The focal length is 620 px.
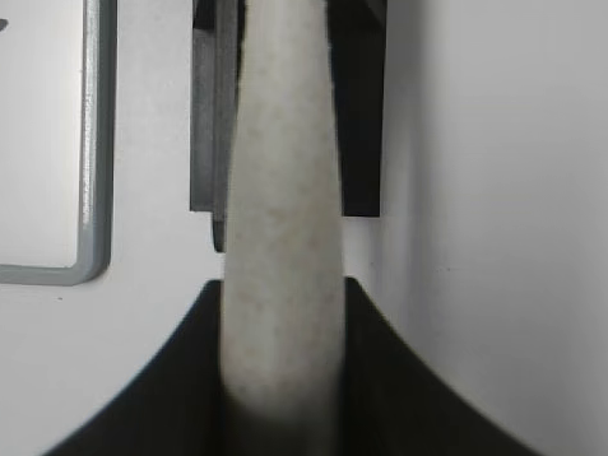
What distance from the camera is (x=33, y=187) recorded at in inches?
10.04

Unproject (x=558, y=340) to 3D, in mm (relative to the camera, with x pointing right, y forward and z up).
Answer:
(105, 264, -46)

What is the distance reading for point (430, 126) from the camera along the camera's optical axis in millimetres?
254

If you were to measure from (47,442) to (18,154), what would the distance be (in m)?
0.12

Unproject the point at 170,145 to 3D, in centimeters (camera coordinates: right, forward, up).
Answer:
(-5.6, 25.7, 3.4)

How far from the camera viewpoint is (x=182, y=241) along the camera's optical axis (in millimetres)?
262

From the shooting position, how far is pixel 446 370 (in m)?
0.27

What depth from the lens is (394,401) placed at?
0.08m

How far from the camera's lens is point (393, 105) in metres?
0.25

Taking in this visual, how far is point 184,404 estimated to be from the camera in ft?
0.26

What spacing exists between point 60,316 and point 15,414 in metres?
0.05

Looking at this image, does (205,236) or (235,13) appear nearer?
(235,13)

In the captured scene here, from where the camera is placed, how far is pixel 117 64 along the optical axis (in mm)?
253

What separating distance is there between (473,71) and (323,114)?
18.6 cm

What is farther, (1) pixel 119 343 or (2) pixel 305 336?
(1) pixel 119 343

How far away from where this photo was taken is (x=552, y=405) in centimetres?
26.8

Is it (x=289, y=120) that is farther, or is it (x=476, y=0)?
(x=476, y=0)

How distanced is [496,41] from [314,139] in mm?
195

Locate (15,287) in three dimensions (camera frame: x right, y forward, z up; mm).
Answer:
(-122, 266, -25)

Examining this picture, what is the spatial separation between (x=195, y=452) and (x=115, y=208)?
0.21 metres

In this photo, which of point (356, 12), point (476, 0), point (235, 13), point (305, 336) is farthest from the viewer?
point (476, 0)

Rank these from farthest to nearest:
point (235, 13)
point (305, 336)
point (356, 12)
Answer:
point (356, 12) → point (235, 13) → point (305, 336)

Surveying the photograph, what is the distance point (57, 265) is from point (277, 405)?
0.20 meters
